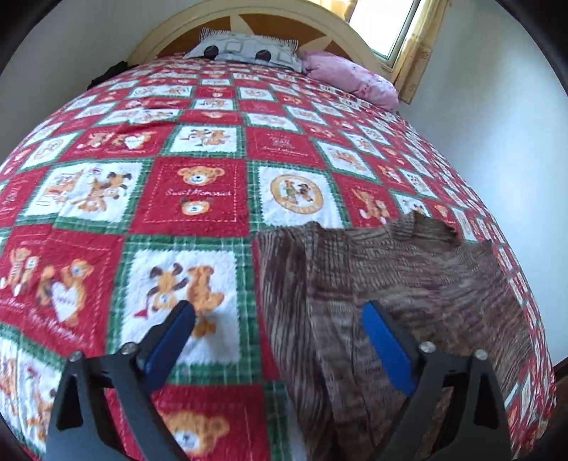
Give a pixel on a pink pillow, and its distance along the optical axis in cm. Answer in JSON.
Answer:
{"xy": [355, 80], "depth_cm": 85.7}

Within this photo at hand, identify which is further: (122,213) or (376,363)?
(122,213)

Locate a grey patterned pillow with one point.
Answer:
(245, 49)

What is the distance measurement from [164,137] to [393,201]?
0.29 meters

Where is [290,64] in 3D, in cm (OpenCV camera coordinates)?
(6.5, -91.1, 83.7)

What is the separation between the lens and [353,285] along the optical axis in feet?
0.44

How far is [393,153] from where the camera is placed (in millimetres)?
409

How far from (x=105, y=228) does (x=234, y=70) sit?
0.77 m

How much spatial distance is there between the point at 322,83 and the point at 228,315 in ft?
3.52

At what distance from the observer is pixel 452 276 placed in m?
0.19

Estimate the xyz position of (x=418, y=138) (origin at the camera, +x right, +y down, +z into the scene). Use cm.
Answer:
(62.3, -45.6, 73.5)

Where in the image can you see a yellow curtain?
(419, 53)

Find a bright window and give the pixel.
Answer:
(383,25)

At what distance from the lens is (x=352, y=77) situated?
0.85m

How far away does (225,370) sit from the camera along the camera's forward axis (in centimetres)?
10.0

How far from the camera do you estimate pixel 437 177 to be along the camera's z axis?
0.45m

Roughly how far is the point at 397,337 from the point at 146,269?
143 millimetres

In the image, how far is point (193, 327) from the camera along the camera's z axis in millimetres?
102

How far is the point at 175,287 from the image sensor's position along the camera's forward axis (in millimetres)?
119

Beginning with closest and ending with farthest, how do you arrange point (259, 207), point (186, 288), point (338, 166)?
point (186, 288)
point (259, 207)
point (338, 166)

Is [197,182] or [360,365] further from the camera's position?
[197,182]
